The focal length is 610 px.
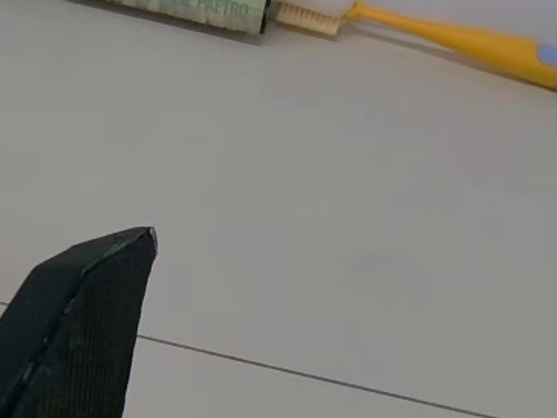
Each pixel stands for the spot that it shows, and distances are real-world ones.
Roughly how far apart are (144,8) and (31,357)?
1.574 feet

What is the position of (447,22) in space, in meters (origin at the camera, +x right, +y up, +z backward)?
(0.164, 0.180, -0.574)

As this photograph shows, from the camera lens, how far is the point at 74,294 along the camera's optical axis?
72 millimetres

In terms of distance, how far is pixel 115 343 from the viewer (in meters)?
0.09

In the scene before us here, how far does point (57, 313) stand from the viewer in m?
0.07

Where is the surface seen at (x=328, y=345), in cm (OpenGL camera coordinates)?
(2.2, -6.0, -26.8)

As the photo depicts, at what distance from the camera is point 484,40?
0.54 metres

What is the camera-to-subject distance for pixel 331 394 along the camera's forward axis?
249 mm

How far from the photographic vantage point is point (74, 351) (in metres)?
0.07

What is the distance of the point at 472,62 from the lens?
21.64 inches

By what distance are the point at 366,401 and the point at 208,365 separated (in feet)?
0.22

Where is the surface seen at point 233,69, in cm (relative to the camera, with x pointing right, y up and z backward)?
(-3.4, 10.7, -46.5)

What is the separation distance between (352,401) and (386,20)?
1.305 feet

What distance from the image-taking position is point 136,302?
9.4 cm

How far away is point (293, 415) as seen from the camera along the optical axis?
0.781ft
